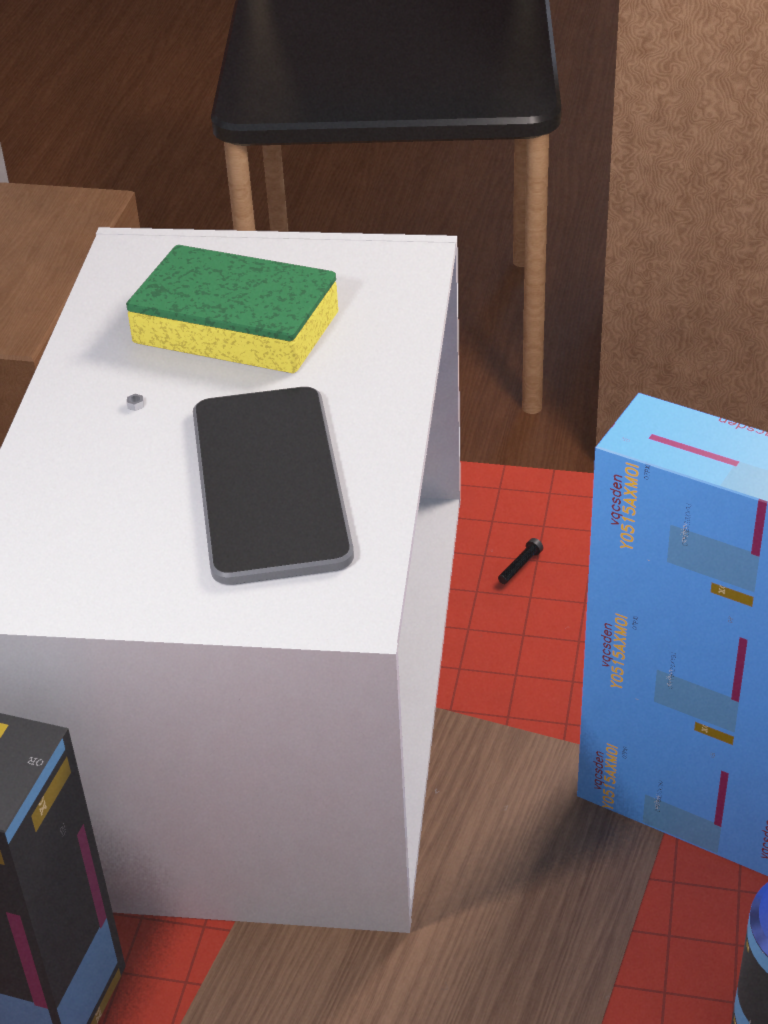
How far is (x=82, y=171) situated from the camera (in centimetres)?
295.5

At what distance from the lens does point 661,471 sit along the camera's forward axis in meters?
0.867

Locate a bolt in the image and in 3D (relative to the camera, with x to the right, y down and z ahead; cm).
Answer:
[521, 560], at (9.9, 3.5, 122.1)

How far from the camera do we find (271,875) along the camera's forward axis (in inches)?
38.25

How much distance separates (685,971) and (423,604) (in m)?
0.332

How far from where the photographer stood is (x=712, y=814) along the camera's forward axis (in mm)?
1006

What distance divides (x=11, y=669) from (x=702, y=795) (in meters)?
0.410

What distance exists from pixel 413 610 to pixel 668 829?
249mm

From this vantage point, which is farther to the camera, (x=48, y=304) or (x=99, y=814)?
(x=48, y=304)

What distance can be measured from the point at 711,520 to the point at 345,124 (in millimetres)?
1331

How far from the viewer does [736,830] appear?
100.3 cm

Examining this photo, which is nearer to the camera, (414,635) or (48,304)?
(414,635)

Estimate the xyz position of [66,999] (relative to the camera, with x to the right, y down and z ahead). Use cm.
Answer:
(-17.0, 26.1, 90.7)

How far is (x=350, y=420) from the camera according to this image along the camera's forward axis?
3.239 ft

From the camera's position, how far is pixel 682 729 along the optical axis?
38.41 inches

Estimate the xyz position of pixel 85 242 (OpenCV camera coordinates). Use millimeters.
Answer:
(-376, -340, 2132)

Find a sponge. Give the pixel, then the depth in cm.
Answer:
(234, 308), 102.7 cm

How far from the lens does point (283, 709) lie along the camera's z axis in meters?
0.877

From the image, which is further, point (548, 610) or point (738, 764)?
point (548, 610)
